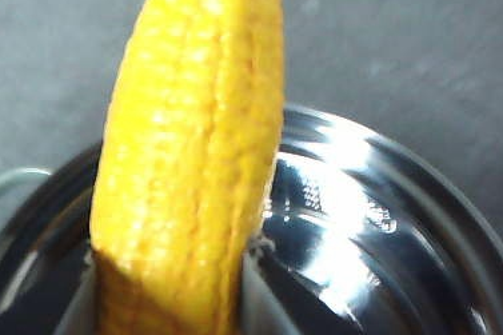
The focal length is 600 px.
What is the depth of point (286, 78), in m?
0.461
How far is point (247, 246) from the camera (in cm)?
12.2
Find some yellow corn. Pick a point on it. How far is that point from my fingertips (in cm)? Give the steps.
Where the fingertips would meet: at (175, 256), depth ≈ 13.4 cm
Yellow corn: at (194, 123), depth ≈ 11.5 cm
Forward = object depth - fingertip depth = 11.5 - 13.4 = -1.9 cm
Right of the fingertips ≈ 0.4 cm
Down from the fingertips ≈ -2.9 cm
Distance = √(forward² + right² + down²) = √((-1.9)² + 0.4² + (-2.9)²) = 3.5 cm
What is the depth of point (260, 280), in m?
0.110
